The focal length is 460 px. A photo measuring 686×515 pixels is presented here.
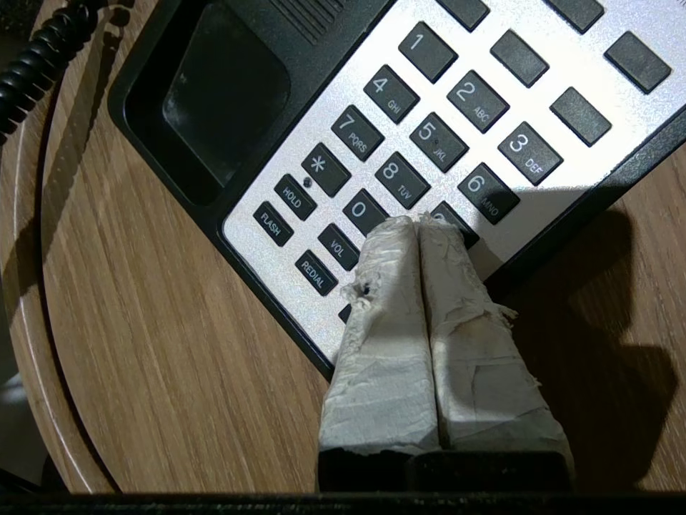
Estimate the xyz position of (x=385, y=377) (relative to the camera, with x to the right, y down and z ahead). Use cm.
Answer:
(0.7, 1.9, 7.2)

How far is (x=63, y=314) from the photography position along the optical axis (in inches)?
9.72

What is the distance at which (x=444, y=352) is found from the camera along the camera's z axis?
7.4 cm

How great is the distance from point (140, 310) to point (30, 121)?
0.111 metres

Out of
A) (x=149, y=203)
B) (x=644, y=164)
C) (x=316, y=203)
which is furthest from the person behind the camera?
(x=149, y=203)

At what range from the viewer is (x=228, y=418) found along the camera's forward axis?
21.1cm

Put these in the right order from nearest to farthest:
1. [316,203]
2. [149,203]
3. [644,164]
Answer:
[644,164], [316,203], [149,203]

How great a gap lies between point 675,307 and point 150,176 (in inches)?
8.67

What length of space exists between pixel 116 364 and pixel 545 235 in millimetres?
211

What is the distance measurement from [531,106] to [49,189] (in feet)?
0.768

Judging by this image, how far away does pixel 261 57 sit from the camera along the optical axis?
16.1cm

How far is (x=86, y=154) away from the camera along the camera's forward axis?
233 millimetres

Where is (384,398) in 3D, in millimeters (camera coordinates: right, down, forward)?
(6, 22, 70)

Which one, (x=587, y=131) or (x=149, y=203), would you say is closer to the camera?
(x=587, y=131)

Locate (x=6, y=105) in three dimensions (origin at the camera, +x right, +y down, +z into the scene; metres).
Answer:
(-0.151, -0.069, 0.217)

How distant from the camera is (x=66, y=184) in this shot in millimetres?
239

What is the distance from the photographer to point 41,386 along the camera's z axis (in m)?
0.251

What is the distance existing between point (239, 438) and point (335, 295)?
0.100m

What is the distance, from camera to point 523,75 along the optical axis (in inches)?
4.72

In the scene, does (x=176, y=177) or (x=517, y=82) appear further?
(x=176, y=177)

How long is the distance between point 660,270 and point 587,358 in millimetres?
39

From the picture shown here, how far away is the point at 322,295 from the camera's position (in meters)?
0.155

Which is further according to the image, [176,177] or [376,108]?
[176,177]
